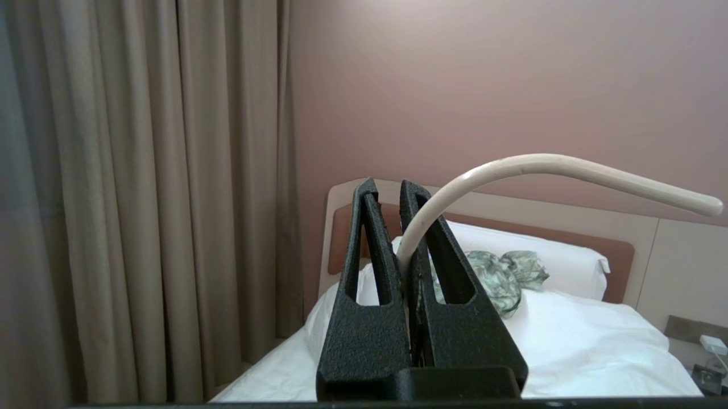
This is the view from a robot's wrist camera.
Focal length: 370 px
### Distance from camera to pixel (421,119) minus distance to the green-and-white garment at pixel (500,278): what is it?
The difference in camera distance, pixel (421,119) minus the green-and-white garment at pixel (500,278), is 0.72 m.

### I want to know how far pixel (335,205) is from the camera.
The depth of pixel (335,205) is 1.67 m.

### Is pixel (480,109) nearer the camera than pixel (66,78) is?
no

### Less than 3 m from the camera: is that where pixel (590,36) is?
yes

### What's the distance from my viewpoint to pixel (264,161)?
The z-distance from the camera to pixel (264,161) is 1.93 m.

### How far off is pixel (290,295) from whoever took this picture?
From the viewpoint of this photo, pixel (290,295) is 2.18 m away.

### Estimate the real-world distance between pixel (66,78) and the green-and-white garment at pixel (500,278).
The 3D distance between pixel (66,78) and the green-and-white garment at pixel (500,278) comes to 1.49 m.

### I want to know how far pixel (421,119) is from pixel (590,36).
Between pixel (421,119) and pixel (590,36), the distance is 0.74 m.

